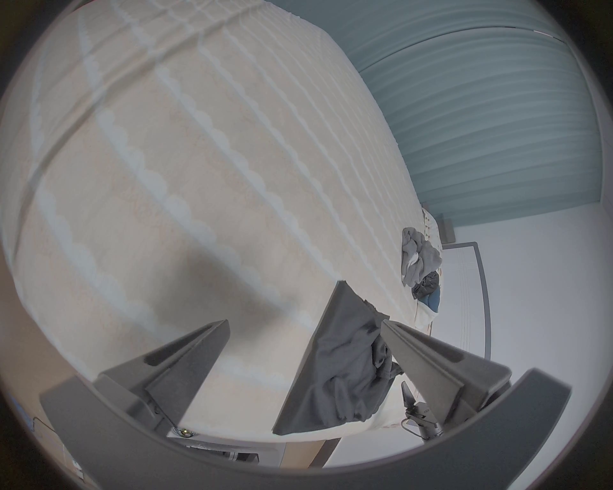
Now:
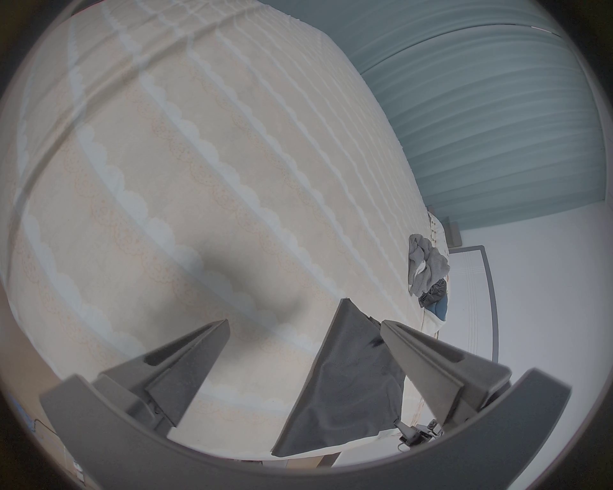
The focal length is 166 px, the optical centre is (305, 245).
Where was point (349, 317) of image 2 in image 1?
[345, 298]
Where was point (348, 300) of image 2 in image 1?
[344, 282]
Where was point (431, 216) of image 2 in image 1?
[425, 212]
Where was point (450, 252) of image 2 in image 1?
[444, 247]
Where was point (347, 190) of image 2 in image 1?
[343, 181]
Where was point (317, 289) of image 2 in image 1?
[316, 269]
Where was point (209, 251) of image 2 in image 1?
[221, 227]
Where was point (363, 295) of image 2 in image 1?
[358, 279]
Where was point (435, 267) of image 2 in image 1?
[427, 259]
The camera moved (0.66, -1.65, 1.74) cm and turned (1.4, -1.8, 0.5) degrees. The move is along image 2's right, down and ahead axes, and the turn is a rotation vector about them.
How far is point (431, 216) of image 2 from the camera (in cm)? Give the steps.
Same point in image 1: (425, 212)
Lens distortion: too large to triangulate
Depth ≈ 114.4 cm
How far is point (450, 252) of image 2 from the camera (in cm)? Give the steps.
Same point in image 1: (444, 247)
Lens distortion: too large to triangulate
Depth ≈ 121.7 cm
